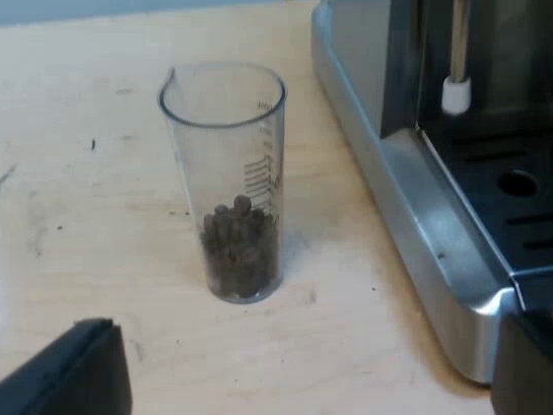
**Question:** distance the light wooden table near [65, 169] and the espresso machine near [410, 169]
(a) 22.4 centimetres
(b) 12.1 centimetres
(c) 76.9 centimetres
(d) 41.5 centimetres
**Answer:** a

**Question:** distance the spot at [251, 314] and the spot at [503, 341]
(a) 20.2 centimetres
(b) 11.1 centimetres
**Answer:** a

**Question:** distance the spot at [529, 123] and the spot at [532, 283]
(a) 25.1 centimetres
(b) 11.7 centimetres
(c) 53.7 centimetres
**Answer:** b

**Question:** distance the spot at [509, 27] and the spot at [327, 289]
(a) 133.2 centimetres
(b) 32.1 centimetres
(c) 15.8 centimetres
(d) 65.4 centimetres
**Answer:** c

